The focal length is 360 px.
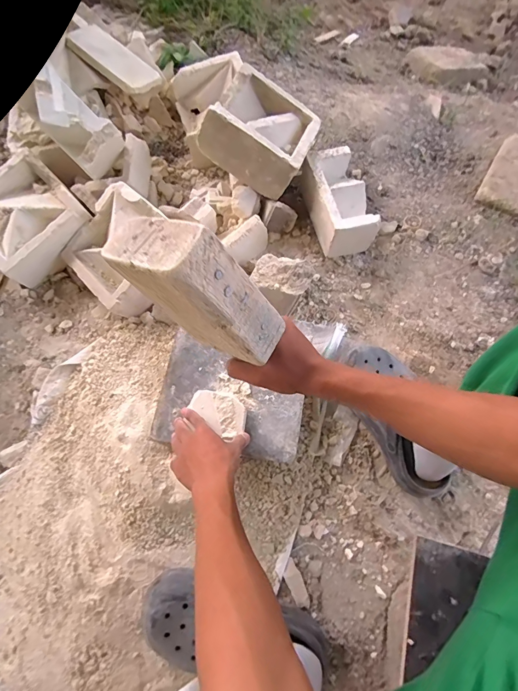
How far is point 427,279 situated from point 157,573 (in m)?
0.724

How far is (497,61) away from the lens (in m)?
1.228

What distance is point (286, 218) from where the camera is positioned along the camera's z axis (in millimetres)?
756

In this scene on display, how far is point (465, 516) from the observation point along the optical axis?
0.605 m

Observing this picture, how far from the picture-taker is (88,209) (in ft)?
2.528

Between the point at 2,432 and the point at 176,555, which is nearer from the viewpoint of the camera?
the point at 176,555

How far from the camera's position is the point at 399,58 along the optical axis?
125.4 centimetres

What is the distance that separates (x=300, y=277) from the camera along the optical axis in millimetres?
663

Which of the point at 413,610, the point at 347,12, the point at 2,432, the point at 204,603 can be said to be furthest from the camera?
the point at 347,12

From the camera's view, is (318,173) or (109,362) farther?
(318,173)

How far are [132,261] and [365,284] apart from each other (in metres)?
0.591

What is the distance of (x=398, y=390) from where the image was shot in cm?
35.4

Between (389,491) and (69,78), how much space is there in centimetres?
107.4

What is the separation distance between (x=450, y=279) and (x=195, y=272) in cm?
66.9

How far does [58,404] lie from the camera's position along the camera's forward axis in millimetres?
658

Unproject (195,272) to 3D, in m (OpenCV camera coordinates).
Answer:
(-0.044, -0.051, 0.254)

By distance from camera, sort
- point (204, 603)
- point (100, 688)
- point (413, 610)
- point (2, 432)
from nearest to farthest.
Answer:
1. point (204, 603)
2. point (413, 610)
3. point (100, 688)
4. point (2, 432)

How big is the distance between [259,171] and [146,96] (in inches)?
16.12

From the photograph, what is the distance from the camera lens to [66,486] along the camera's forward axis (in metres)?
0.596

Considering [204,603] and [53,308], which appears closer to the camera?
[204,603]

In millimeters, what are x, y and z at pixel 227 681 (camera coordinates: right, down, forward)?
(-20, 216, 234)

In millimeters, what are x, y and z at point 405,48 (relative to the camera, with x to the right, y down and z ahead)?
(517, -1044, 1280)

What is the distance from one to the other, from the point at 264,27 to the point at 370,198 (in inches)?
25.04
